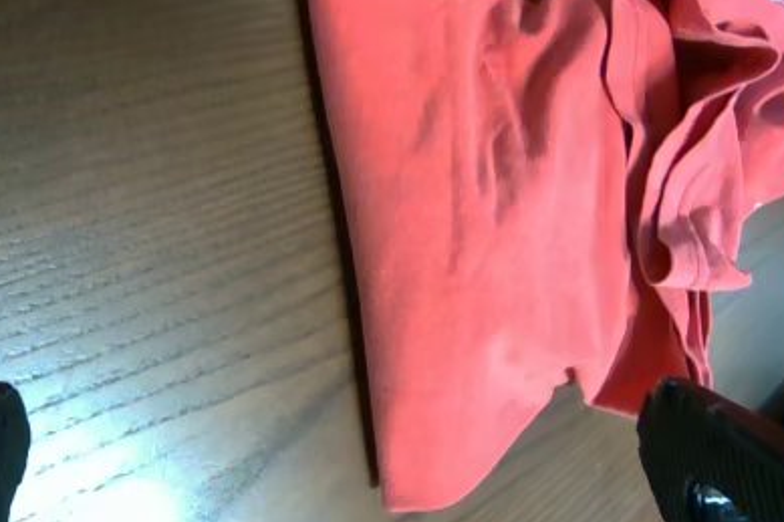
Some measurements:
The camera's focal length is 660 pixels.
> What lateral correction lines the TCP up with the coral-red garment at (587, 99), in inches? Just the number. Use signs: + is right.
3.6
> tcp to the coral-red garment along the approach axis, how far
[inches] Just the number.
6.2
